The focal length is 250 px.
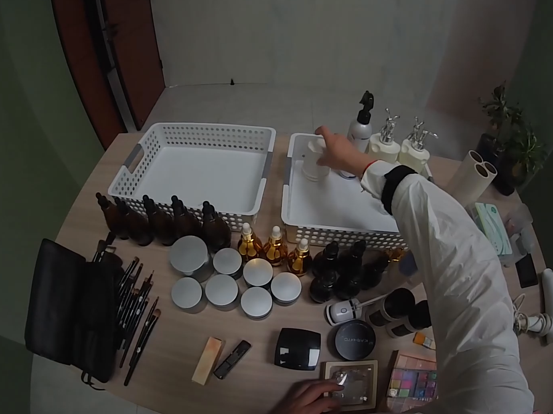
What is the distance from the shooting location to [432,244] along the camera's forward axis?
0.228 metres

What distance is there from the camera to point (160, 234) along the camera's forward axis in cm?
44.3

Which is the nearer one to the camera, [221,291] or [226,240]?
[221,291]

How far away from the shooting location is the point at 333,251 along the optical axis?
37.1cm

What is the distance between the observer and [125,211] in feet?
1.284

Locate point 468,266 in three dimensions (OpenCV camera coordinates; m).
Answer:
(0.194, 0.062, 0.189)

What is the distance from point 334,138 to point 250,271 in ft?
0.941

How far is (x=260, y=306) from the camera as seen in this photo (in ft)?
1.205

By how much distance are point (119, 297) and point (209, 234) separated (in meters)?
0.226

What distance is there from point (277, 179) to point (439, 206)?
375 millimetres

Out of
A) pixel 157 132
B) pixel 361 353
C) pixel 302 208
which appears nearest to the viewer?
pixel 361 353

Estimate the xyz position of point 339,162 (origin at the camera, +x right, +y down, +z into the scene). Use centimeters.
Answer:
(10.8, -7.6, 41.2)

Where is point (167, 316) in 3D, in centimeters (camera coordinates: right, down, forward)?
(-19.1, 19.4, 37.6)

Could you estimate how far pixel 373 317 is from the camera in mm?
359

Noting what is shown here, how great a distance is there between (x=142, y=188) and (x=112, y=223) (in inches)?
6.34

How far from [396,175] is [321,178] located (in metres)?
0.252

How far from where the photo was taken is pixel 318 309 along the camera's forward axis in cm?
39.7

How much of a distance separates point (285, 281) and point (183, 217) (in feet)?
0.666

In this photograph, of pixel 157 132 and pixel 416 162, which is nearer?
pixel 416 162

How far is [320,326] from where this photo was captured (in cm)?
37.9

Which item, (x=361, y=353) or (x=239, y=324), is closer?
(x=361, y=353)

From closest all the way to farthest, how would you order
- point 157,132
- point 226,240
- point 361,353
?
point 361,353
point 226,240
point 157,132

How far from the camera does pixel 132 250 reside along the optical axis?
447 millimetres
